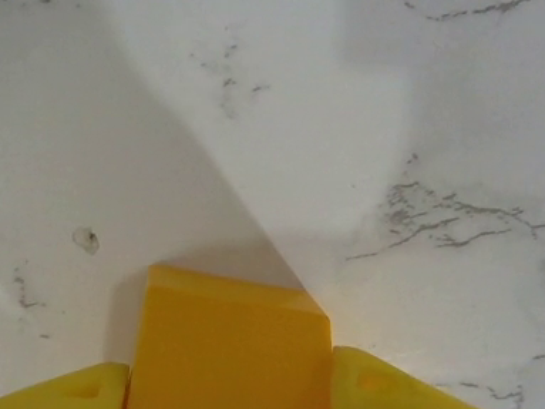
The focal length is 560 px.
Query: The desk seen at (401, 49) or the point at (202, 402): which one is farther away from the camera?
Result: desk seen at (401, 49)
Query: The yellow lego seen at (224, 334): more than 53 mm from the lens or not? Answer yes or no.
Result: Yes
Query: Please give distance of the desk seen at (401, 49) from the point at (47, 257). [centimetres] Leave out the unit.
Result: 7.4
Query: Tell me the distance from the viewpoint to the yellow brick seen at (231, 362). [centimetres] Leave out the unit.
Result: 8.6
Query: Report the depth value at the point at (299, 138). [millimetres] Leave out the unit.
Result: 102
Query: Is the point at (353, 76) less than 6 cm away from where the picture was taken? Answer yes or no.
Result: No
